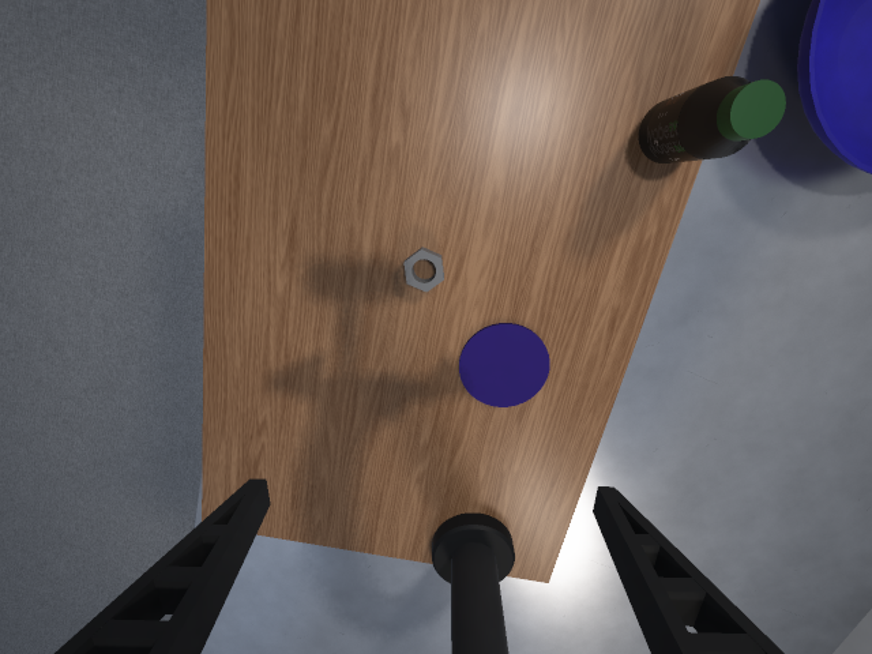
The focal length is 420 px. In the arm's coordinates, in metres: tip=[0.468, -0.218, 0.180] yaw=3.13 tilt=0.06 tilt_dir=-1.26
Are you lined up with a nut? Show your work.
Nut: pixel (417, 279)
Spot straight below the gripper: (442, 290)
Offset right in the image ≈ -0.021 m
Offset up in the image ≈ 0.012 m
Image right, in the arm's axes = (cos(yaw), sin(yaw)) = (cos(3.13), sin(3.13)) = (-1.000, 0.012)
Image up, in the arm's axes = (-sin(yaw), cos(yaw)) = (-0.012, -1.000)
Move = offset right × image right + offset up × image up = -0.021 × (-1.000, 0.012) + 0.012 × (-0.012, -1.000) = (0.021, -0.012) m
New position = tip + move = (0.468, -0.218) + (0.021, -0.012) = (0.489, -0.230) m
Length of the move = √(0.021² + (-0.012)²) = 0.024 m
Lined up (within 0.02 m)? 0.024 ≥ 0.02, so no
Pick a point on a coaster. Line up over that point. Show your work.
Coaster: pixel (504, 364)
Spot straight below the gripper: (442, 290)
Offset right in the image ≈ 0.061 m
Offset up in the image ≈ -0.068 m
Image right, in the arm's axes = (cos(yaw), sin(yaw)) = (cos(3.13), sin(3.13)) = (-1.000, 0.012)
Image up, in the arm's axes = (-sin(yaw), cos(yaw)) = (-0.012, -1.000)
Move = offset right × image right + offset up × image up = 0.061 × (-1.000, 0.012) + (-0.068) × (-0.012, -1.000) = (-0.060, 0.069) m
New position = tip + move = (0.468, -0.218) + (-0.060, 0.069) = (0.408, -0.149) m
Length of the move = √((-0.060)² + 0.069²) = 0.091 m
Already lined up (within 0.02 m)? 0.091 ≥ 0.02, so no
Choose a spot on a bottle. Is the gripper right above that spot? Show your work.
Bottle: pixel (711, 120)
Spot straight below the gripper: (442, 290)
Offset right in the image ≈ 0.160 m
Offset up in the image ≈ 0.131 m
Image right, in the arm's axes = (cos(yaw), sin(yaw)) = (cos(3.13), sin(3.13)) = (-1.000, 0.012)
Image up, in the arm's axes = (-sin(yaw), cos(yaw)) = (-0.012, -1.000)
Move = offset right × image right + offset up × image up = 0.160 × (-1.000, 0.012) + 0.131 × (-0.012, -1.000) = (-0.162, -0.129) m
New position = tip + move = (0.468, -0.218) + (-0.162, -0.129) = (0.306, -0.347) m
Length of the move = √((-0.162)² + (-0.129)²) = 0.207 m
Lined up (within 0.02 m)? 0.207 ≥ 0.02, so no
